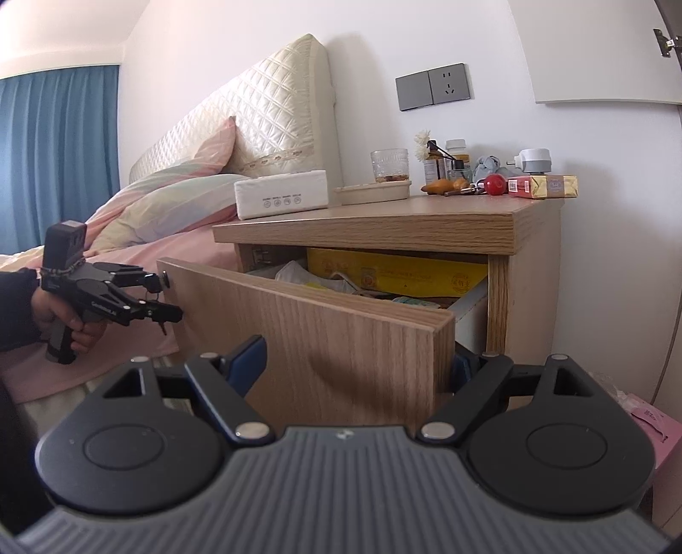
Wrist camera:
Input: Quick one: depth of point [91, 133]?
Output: It's 2195 millimetres away.
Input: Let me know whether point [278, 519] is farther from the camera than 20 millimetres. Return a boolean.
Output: true
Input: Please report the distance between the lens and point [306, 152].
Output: About 744 millimetres from the camera.
